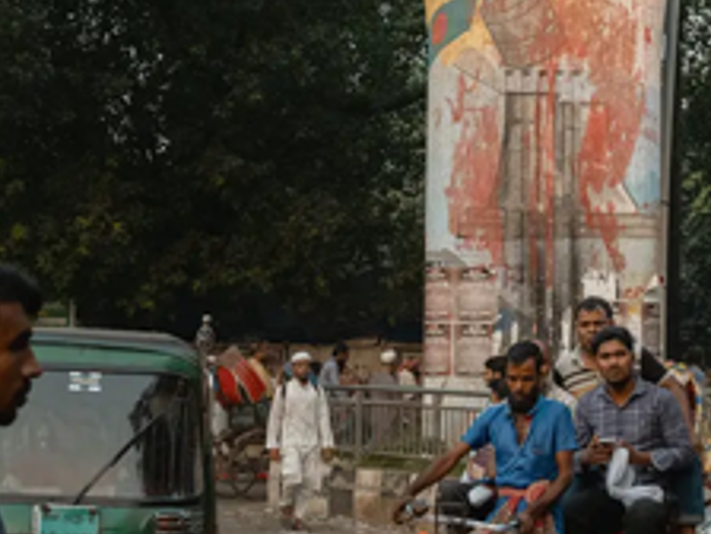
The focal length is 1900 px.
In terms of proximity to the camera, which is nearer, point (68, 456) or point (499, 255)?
point (68, 456)

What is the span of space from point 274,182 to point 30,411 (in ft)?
72.1

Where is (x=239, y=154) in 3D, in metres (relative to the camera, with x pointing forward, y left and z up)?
(29.64, 1.74, 1.72)

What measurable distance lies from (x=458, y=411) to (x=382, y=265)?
43.9 feet

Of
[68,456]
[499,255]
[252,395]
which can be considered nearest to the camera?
[68,456]

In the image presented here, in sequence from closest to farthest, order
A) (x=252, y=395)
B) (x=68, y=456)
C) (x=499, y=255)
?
(x=68, y=456) → (x=499, y=255) → (x=252, y=395)

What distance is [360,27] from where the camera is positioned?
3055cm

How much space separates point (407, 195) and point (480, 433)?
76.6ft

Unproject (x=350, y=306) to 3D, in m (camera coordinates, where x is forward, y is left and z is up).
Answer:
(33.80, 0.07, -0.70)

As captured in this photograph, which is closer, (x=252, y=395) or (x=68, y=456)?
(x=68, y=456)

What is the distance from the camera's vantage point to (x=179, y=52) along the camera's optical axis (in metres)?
29.6

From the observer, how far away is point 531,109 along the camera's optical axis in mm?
18803

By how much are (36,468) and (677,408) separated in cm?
282

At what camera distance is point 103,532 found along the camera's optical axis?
742 cm

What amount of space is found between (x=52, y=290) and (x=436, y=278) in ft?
40.5

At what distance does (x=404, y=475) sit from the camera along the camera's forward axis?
18.5 metres

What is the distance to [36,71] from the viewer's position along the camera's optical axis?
28.7 m

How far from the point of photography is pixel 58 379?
793 centimetres

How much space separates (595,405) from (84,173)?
22.1m

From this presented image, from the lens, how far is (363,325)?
42623 millimetres

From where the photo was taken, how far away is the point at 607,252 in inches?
731

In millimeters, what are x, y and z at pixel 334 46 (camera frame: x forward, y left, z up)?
(29603, 298, 3395)
